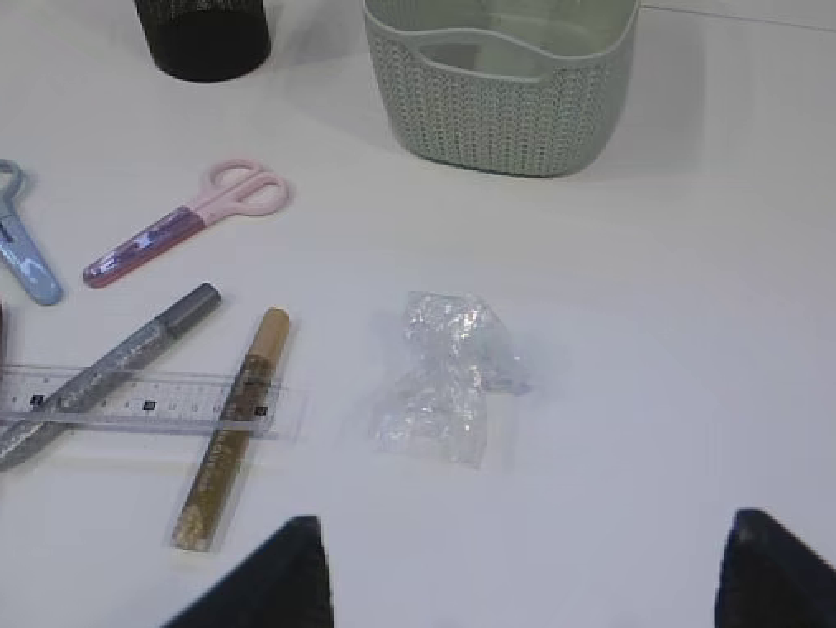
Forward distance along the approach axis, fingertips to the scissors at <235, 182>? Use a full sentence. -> Moving straight along its axis, the tool tip reaches the level of the scissors at <235, 182> after 384 millimeters.
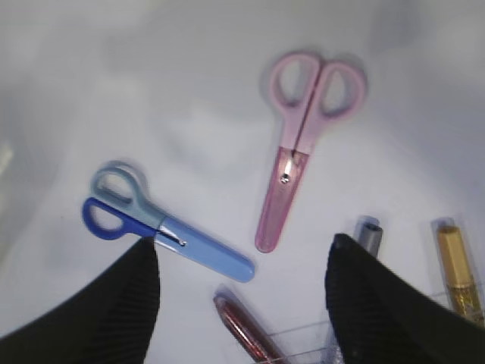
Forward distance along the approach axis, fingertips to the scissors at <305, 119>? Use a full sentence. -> Moving straight along its axis, the tool tip reaches the level of the scissors at <305, 119> after 101 millimeters.
